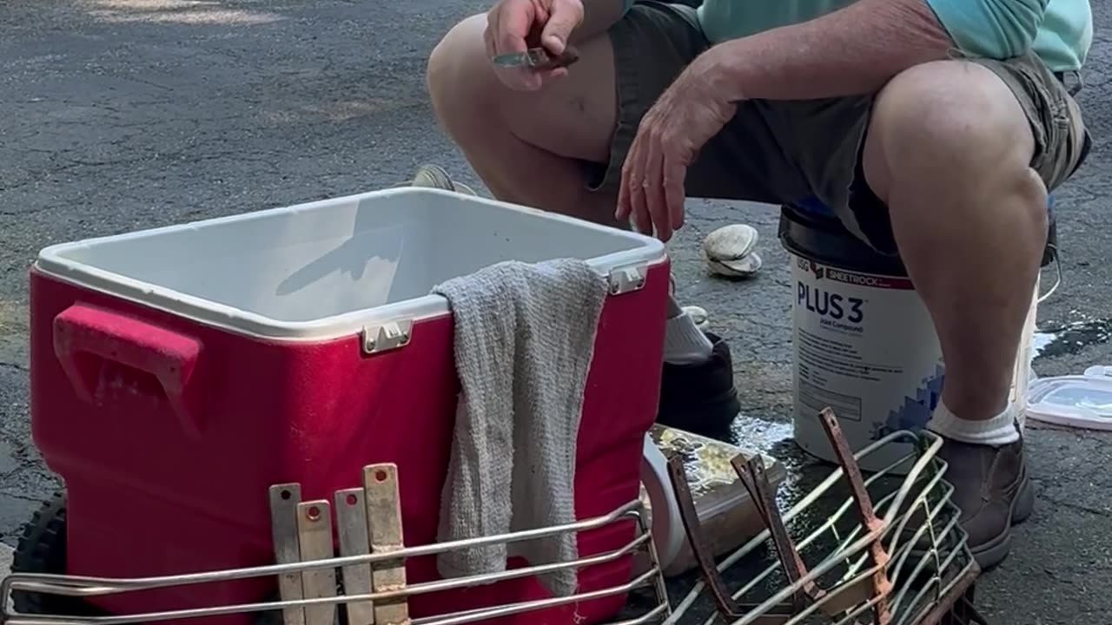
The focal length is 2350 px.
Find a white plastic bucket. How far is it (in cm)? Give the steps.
Position in the image: (865, 345)
Opposite edges: (785, 209), (918, 430)
Size in pixels = √((918 - 785)² + (430 - 209)²) = 258 px
Real size ≈ 29.4 cm
Depth = focal length × real size / size in pixels = 2350 × 29.4 / 258 = 267.8 cm
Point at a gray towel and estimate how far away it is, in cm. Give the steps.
Position in the image: (516, 410)
Opposite edges: (503, 569), (532, 266)
Size in pixels = √((532 - 503)² + (569 - 266)²) = 304 px
Real size ≈ 27.7 cm
Depth = focal length × real size / size in pixels = 2350 × 27.7 / 304 = 214.1 cm
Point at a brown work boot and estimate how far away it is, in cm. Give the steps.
Position in the image: (989, 495)
Opposite edges: (980, 445), (1000, 562)
Size in pixels = √((1000 - 980)² + (562 - 445)²) = 119 px
Real size ≈ 12.8 cm
Depth = focal length × real size / size in pixels = 2350 × 12.8 / 119 = 252.8 cm
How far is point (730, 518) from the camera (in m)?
2.542
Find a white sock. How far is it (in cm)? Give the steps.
Position in the image: (976, 428)
Opposite edges: (926, 424), (1019, 430)
Size in pixels = √((1019 - 926)² + (430 - 424)²) = 93 px
Real size ≈ 10.0 cm
Depth = focal length × real size / size in pixels = 2350 × 10.0 / 93 = 252.7 cm
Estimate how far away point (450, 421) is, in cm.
211.9
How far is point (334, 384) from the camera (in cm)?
201.6
